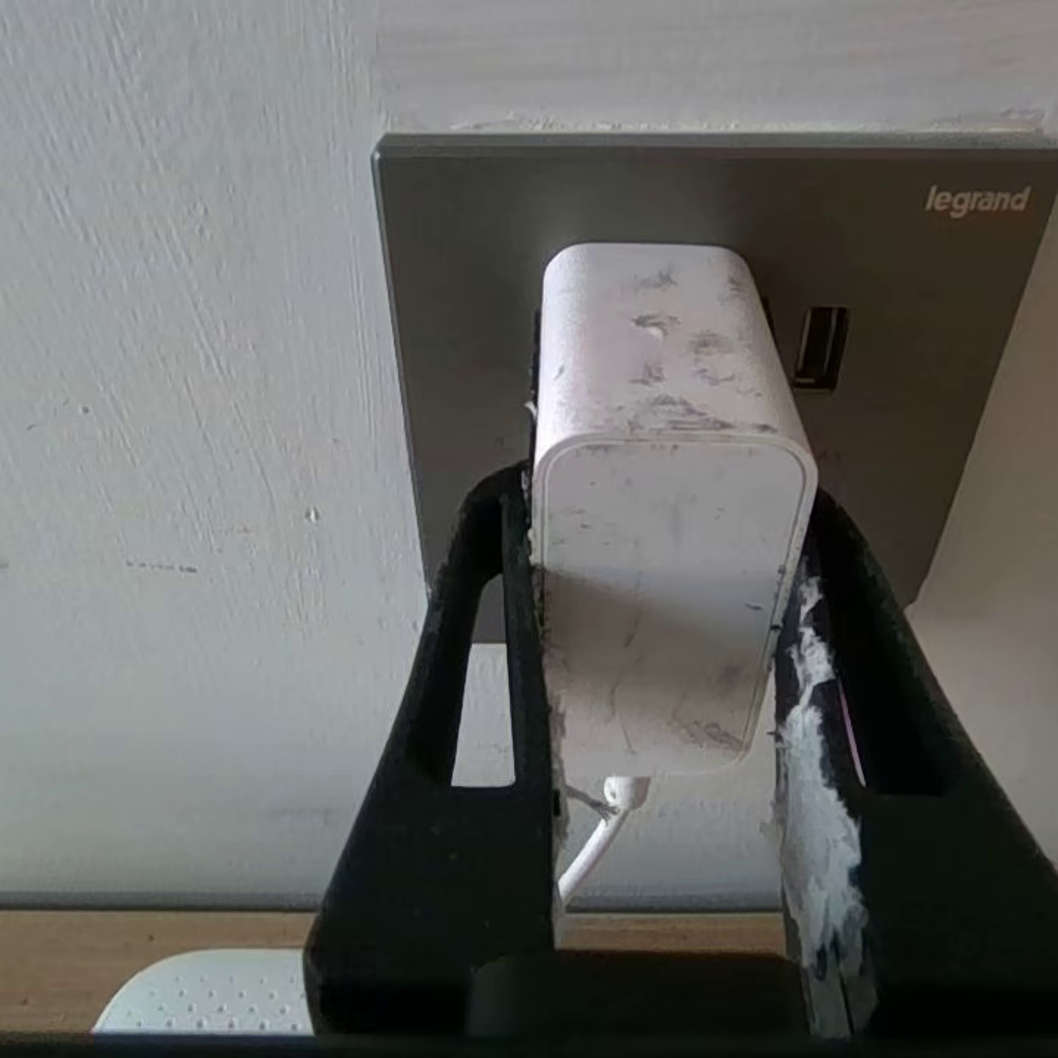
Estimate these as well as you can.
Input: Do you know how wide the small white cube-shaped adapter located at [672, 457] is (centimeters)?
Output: Somewhere near 3.0 cm.
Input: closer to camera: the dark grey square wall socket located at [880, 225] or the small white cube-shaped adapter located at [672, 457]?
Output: That would be the small white cube-shaped adapter.
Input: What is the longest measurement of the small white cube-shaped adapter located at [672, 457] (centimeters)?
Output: Somewhere around 7.2 cm.
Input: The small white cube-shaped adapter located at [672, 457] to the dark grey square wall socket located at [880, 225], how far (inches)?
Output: 2.3 in or so.
